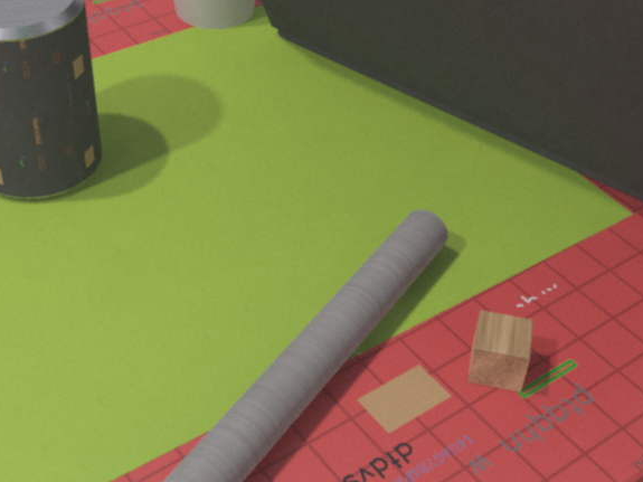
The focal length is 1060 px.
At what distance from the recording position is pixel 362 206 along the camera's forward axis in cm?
59.7

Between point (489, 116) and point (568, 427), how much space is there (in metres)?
0.220

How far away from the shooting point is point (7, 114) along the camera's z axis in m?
0.542

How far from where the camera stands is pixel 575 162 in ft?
2.045

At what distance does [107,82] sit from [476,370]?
1.041ft

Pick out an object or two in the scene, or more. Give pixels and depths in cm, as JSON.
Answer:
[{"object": "block", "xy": [500, 350], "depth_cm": 48.9}, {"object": "laptop", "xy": [582, 67], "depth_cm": 53.6}, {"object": "can", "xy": [22, 78], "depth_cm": 52.8}]

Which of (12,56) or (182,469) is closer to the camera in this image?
(182,469)

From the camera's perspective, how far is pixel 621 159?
58.9 cm

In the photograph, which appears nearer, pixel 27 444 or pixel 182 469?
pixel 182 469

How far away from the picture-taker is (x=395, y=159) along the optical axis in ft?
2.066

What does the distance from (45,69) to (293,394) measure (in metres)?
0.210

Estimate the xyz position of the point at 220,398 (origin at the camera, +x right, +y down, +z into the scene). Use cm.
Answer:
(-4.7, 7.4, 49.1)

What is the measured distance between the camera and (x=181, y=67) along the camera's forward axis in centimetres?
68.9

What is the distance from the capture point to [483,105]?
632 millimetres

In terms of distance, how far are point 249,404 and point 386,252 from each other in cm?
11.8

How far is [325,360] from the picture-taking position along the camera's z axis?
48.4 cm

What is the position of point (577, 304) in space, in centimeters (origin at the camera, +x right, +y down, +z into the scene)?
(13.2, 3.3, 54.9)

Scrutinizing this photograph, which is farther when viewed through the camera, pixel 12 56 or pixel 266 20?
pixel 266 20
